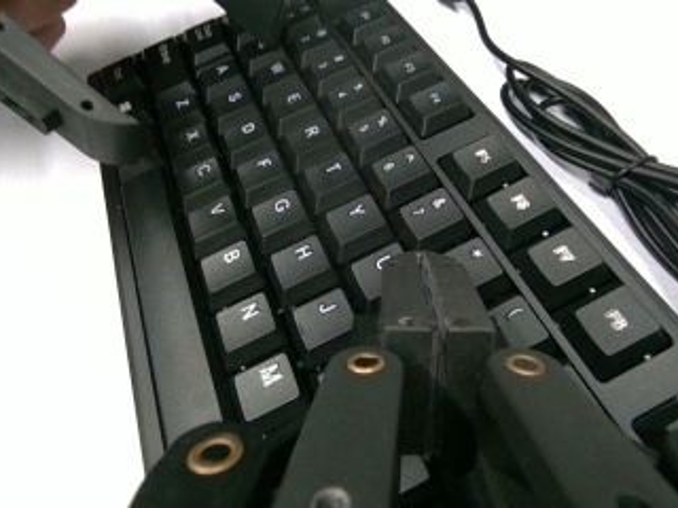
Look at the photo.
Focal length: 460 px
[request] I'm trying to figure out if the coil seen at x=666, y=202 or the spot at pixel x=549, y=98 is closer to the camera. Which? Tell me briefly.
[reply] The coil seen at x=666, y=202 is in front.
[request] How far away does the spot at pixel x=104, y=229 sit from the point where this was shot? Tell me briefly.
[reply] It's 17.7 cm away.
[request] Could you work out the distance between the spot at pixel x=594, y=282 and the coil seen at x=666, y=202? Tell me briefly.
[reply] That's roughly 4.4 cm.
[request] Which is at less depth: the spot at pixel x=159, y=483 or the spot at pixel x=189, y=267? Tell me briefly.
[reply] I'd say the spot at pixel x=159, y=483.
